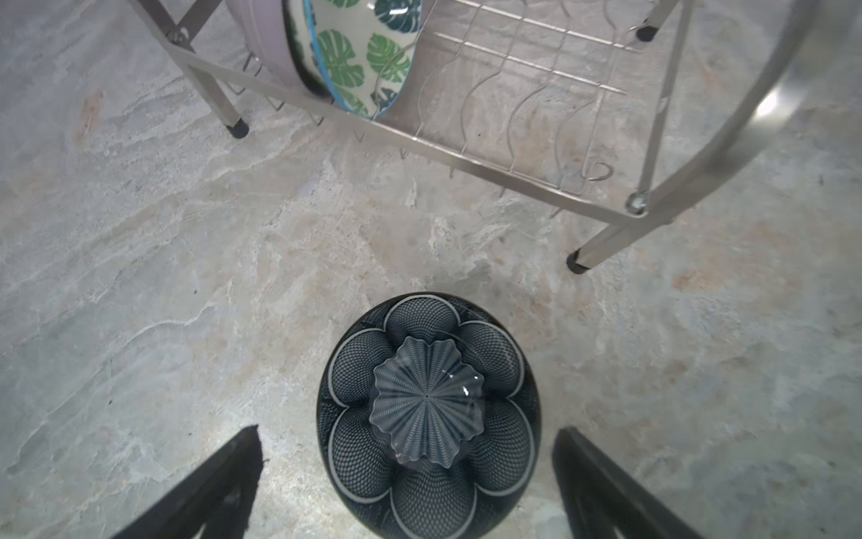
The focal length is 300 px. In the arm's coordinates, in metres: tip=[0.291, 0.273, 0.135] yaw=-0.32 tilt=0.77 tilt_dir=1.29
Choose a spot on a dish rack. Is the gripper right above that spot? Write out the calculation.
Dish rack: pixel (555, 176)
Going straight down, the gripper lands at: (410, 403)
Error right in the picture ≈ 0.122 m
Error up in the picture ≈ 0.164 m
Picture right, in the arm's axes = (cos(yaw), sin(yaw)) = (cos(-0.32), sin(-0.32)) = (0.949, -0.315)
Picture up, in the arm's axes = (-sin(yaw), cos(yaw)) = (0.315, 0.949)
Move = error right × picture right + error up × picture up = 0.122 × (0.949, -0.315) + 0.164 × (0.315, 0.949) = (0.167, 0.117) m
New position = tip + move = (0.291, 0.273) + (0.167, 0.117) = (0.458, 0.390) m
Distance to move = √(0.167² + 0.117²) = 0.204 m
Lined up (within 0.02 m)? 0.204 ≥ 0.02, so no
